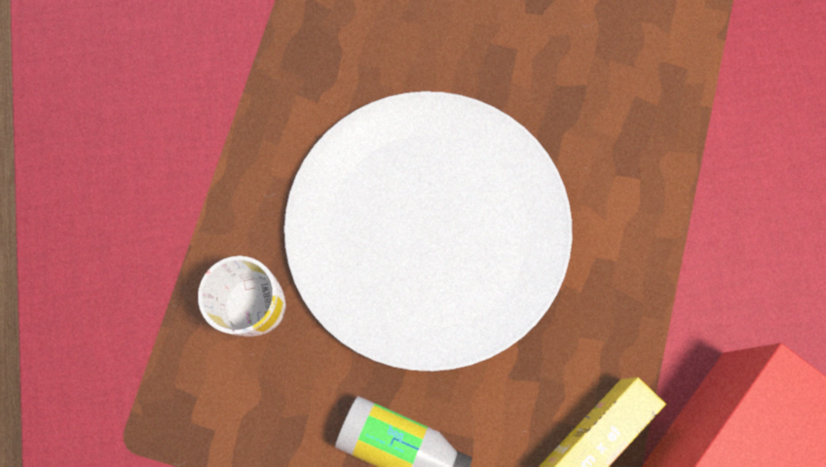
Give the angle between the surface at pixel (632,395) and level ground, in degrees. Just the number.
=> 0
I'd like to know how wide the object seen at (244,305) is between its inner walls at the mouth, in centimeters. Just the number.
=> 5.6
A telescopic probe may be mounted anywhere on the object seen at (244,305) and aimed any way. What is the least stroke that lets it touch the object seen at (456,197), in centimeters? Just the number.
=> 1.3
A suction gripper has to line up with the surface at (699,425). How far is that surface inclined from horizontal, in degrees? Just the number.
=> 90
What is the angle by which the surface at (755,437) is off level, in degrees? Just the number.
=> 0
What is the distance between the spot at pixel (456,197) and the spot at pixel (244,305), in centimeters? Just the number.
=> 21.2
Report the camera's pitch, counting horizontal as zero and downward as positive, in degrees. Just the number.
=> 77
